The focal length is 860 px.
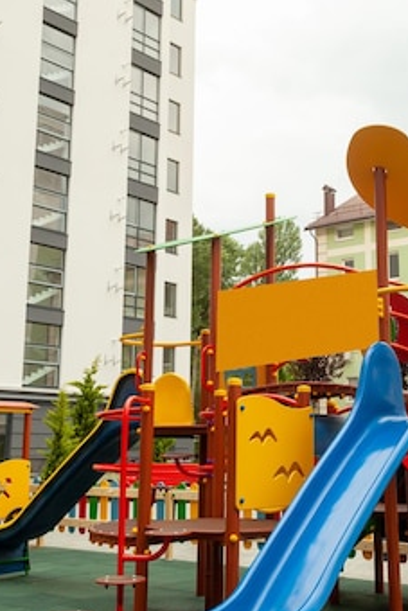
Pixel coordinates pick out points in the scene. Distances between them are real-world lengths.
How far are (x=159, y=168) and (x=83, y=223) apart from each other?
4.70 m

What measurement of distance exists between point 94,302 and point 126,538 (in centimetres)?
2290

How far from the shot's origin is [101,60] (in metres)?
30.7

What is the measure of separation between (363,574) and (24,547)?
4341 millimetres

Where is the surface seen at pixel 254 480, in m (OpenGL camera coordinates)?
(0.37, -1.27, -6.35)

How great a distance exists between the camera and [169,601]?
923 cm

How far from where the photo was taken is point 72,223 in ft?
96.2

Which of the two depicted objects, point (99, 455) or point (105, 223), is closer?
point (99, 455)

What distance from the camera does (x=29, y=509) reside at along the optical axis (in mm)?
10427

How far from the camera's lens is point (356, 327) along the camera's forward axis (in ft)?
22.2

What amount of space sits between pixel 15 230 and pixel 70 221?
2392mm

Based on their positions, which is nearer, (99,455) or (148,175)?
(99,455)

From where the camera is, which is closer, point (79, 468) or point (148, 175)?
point (79, 468)

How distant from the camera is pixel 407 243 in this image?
40.8 meters

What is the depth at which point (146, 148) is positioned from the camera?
32523 mm

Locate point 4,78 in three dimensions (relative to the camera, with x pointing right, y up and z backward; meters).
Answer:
(-6.31, 7.22, -27.57)

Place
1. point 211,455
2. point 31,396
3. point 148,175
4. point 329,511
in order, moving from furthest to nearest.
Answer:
1. point 148,175
2. point 31,396
3. point 211,455
4. point 329,511

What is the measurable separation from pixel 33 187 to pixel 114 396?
18950 mm

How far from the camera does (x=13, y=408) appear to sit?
14.5 meters

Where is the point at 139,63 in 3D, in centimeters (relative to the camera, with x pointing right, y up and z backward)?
(-244, 912, -3244)

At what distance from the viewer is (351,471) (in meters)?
6.10

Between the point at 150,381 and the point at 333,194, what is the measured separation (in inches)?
1543

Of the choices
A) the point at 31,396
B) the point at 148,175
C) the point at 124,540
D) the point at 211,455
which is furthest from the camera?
the point at 148,175
